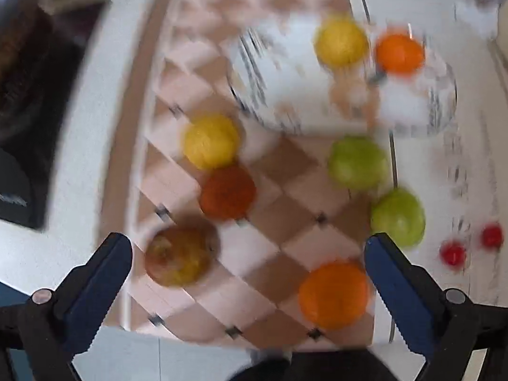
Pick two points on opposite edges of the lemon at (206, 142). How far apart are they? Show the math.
Real size ≈ 5.6 cm
Edge pixels: (183, 147), (239, 136)
Size in pixels = √((239 − 183)² + (147 − 136)²) = 57 px
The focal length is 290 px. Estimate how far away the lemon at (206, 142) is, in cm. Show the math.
Distance from the camera = focal length × real size / size in pixels = 290 × 5.6 / 57 = 28.5 cm
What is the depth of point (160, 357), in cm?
91.1
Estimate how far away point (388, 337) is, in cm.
23.4
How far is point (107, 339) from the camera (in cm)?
94.4
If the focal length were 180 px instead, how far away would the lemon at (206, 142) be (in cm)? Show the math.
Distance from the camera = focal length × real size / size in pixels = 180 × 5.6 / 57 = 17.7 cm
